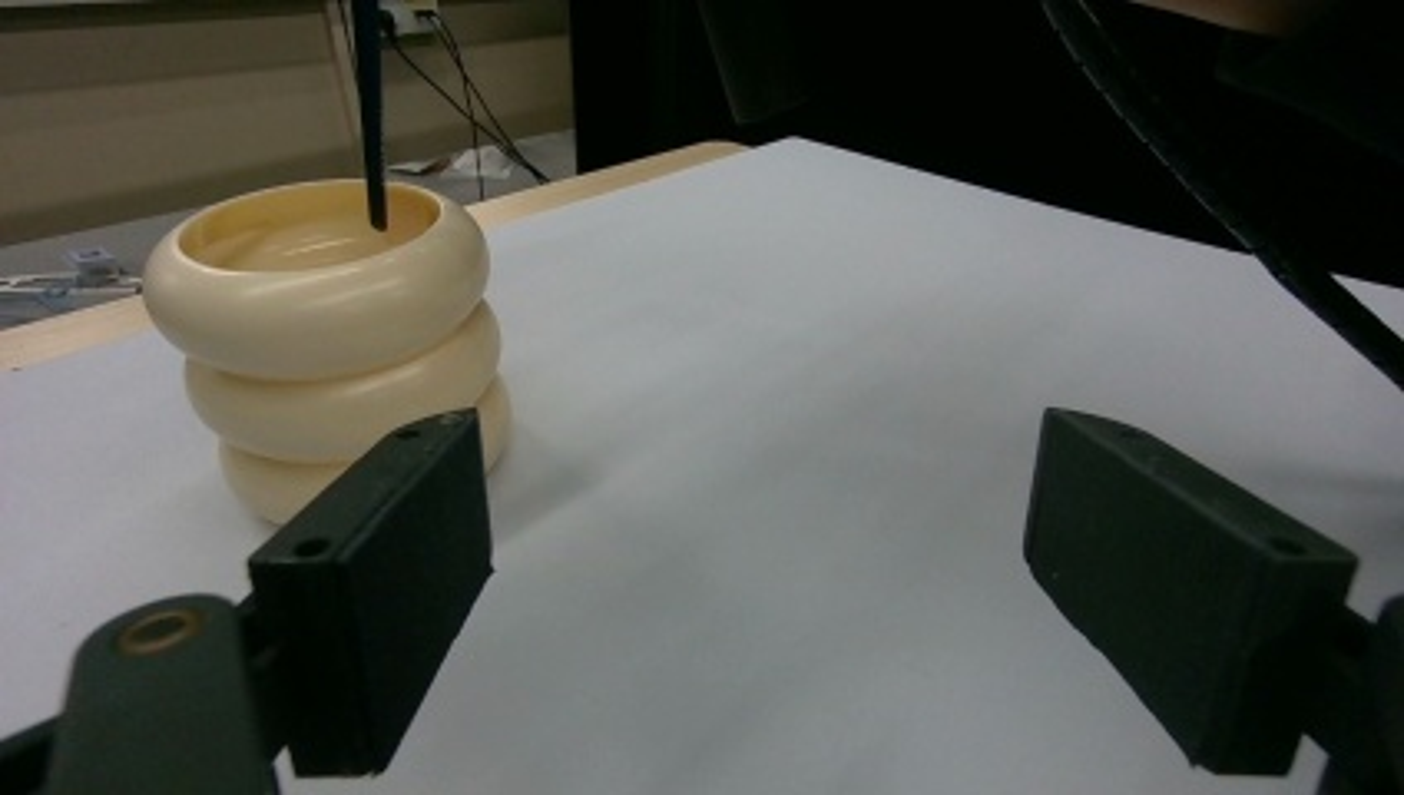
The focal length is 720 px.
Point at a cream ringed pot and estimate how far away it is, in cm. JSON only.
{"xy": [322, 316], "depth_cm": 20.2}
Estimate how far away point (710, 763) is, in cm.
19.1
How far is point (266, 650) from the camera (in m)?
0.064
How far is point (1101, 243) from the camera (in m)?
0.518
